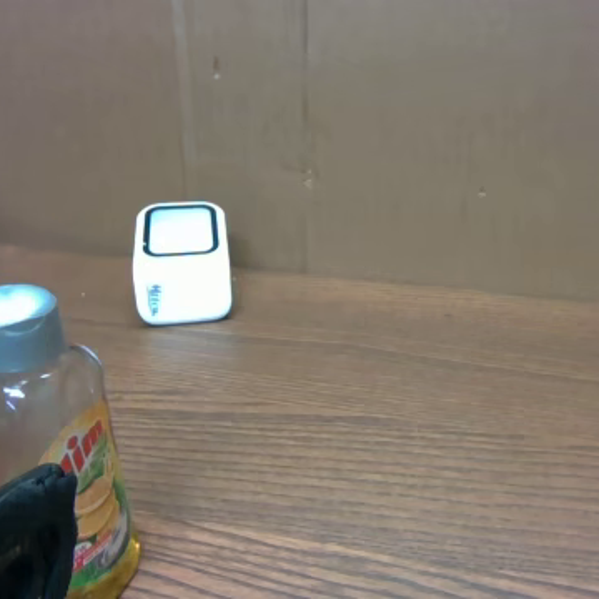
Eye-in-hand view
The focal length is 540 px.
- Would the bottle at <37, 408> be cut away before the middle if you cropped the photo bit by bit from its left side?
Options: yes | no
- yes
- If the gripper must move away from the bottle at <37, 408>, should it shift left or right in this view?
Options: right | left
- right
